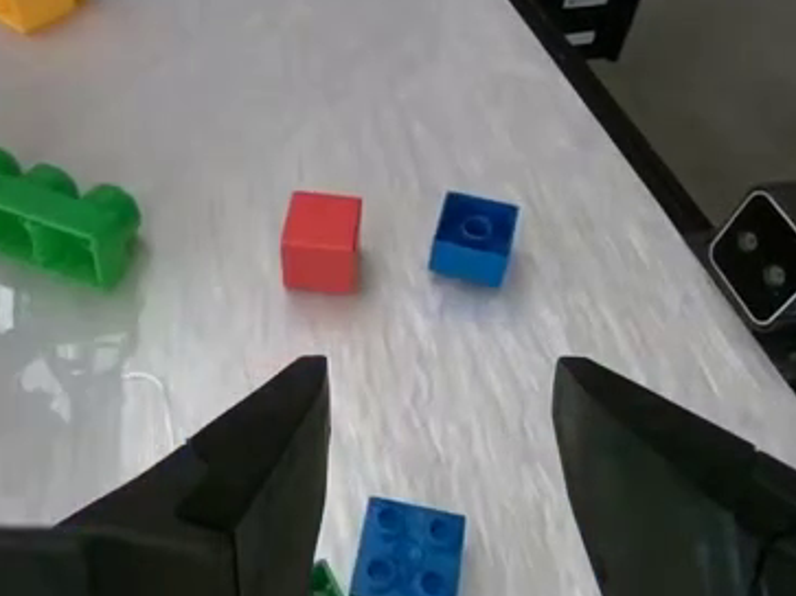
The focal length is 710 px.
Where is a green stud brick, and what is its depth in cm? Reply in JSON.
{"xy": [20, 213], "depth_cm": 28.2}
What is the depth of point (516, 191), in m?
0.345
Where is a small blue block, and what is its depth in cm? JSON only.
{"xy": [404, 588], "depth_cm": 21.3}
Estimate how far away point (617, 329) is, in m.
0.297
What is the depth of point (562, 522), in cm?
24.6
